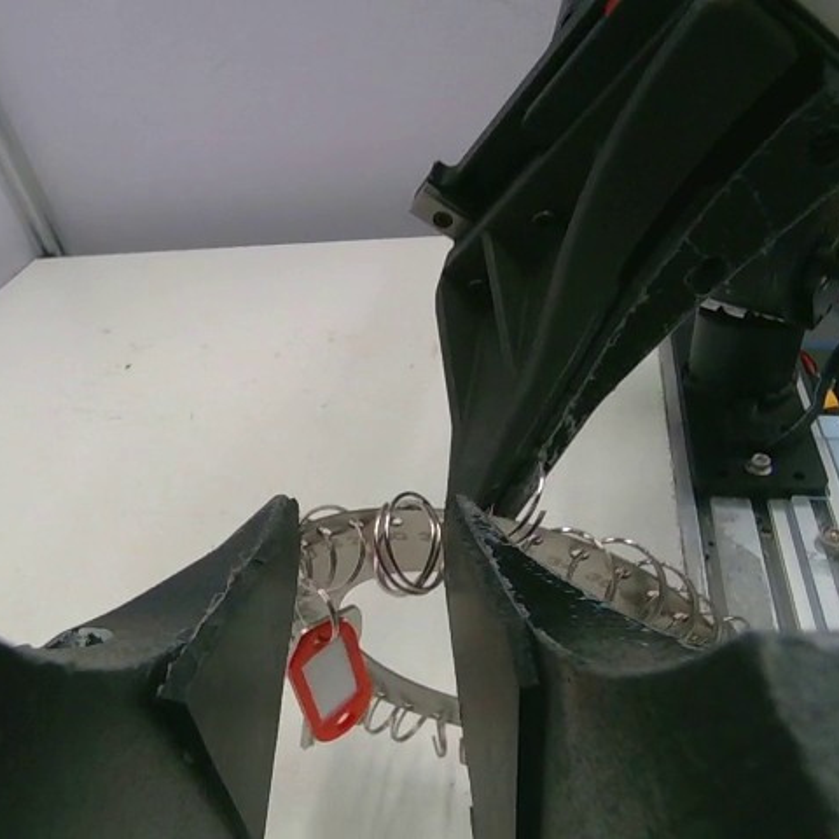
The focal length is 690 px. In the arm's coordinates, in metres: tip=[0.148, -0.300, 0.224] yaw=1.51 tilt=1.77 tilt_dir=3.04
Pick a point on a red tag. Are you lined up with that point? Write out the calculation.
Red tag: at (327, 673)
Going straight down, the gripper lands at: (391, 579)
Offset right in the picture ≈ -0.022 m
Offset up in the picture ≈ -0.008 m
Picture right, in the arm's axes = (cos(yaw), sin(yaw)) = (cos(1.51), sin(1.51)) = (0.061, 0.998)
Picture up, in the arm's axes = (-sin(yaw), cos(yaw)) = (-0.998, 0.061)
Move = offset right × picture right + offset up × picture up = -0.022 × (0.061, 0.998) + (-0.008) × (-0.998, 0.061) = (0.007, -0.022) m
Target = tip + move = (0.148, -0.300) + (0.007, -0.022) = (0.155, -0.322) m
Distance to move = √(0.007² + (-0.022)²) = 0.023 m
Lined up (within 0.02 m)? 0.023 ≥ 0.02, so no
